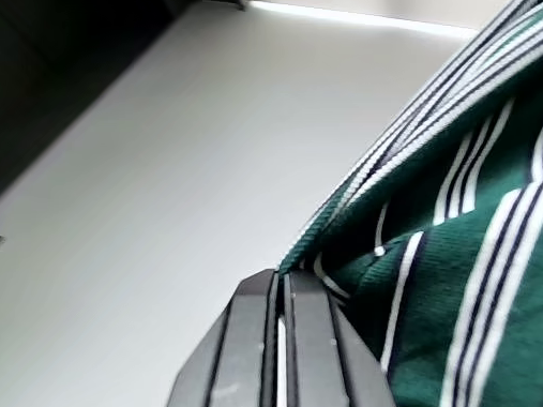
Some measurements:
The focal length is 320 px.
For this image, determine the depth of the T-shirt at (485,228). In meters, please. Format: JSON

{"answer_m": 0.073}

Can you tell how far the spot at pixel (431,242) is from the camera (meters)? Format: JSON

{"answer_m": 0.080}

Could you estimate how far the spot at pixel (291,378) is from the camera (meters)? Format: JSON

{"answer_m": 0.056}

Is the spot at pixel (456,172) at less than 0.04 m from the camera? Format: JSON

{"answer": false}

Need depth of the spot at pixel (462,338) from the camera. In meters, please. Format: JSON

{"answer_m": 0.073}

Depth to the spot at pixel (347,221), please. In meters, please. Format: JSON

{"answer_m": 0.088}

